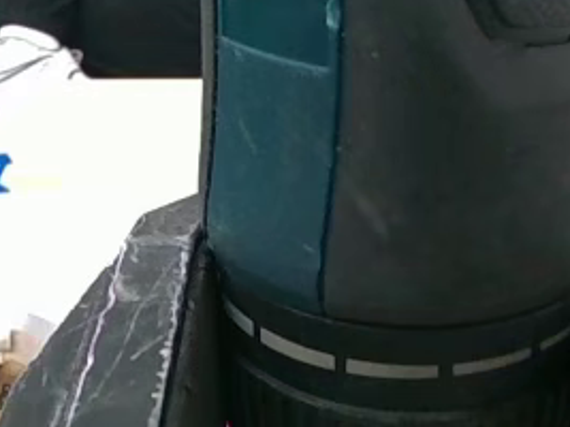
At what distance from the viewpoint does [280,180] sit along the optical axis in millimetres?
68

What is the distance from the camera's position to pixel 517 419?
78 mm

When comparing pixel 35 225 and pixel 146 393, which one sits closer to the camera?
pixel 146 393

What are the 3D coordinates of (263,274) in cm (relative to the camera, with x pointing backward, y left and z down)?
(-7.3, 0.2, 0.5)

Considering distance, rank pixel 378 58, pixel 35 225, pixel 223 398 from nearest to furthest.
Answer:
pixel 378 58 < pixel 223 398 < pixel 35 225

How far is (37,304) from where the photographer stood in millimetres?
393

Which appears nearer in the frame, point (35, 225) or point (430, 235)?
point (430, 235)

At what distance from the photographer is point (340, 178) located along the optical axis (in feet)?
0.213

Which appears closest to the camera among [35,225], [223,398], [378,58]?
[378,58]

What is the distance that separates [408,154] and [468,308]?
0.048 ft

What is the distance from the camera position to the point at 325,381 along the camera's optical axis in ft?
0.245

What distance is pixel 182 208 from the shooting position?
8.5 centimetres

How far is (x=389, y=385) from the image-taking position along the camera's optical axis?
74 millimetres

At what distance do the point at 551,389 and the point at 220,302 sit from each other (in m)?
0.032

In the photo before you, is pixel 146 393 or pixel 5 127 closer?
pixel 146 393

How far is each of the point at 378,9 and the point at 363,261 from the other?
0.066ft

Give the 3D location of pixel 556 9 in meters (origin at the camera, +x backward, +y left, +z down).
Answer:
(-0.062, -0.021, -0.016)

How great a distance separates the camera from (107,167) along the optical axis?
49.3 centimetres

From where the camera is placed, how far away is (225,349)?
8.2 cm

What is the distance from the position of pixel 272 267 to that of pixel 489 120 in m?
0.022

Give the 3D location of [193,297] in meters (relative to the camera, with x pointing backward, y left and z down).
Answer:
(-0.072, 0.007, 0.007)
